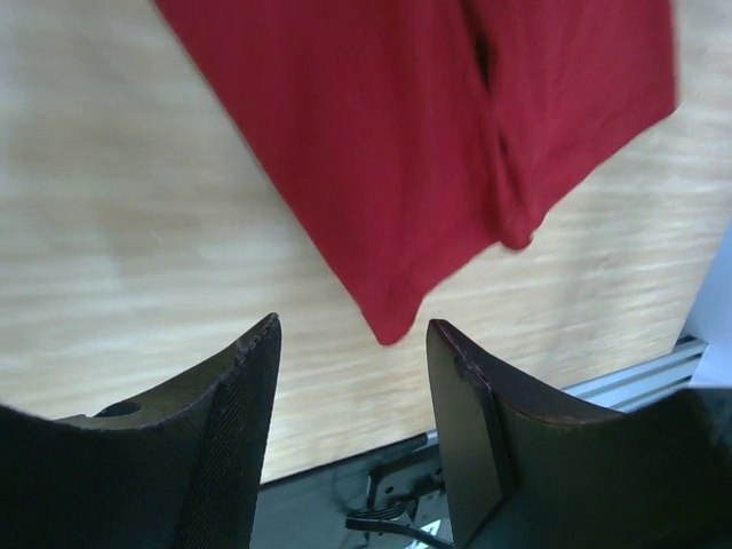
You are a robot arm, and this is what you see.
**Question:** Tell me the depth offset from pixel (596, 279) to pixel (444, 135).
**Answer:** -11.3 centimetres

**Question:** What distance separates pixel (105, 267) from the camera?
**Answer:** 16.3 centimetres

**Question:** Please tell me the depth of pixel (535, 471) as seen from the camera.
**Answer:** 6.3 centimetres

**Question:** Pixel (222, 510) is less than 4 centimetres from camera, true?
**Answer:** no

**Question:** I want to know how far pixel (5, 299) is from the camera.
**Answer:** 15.2 centimetres

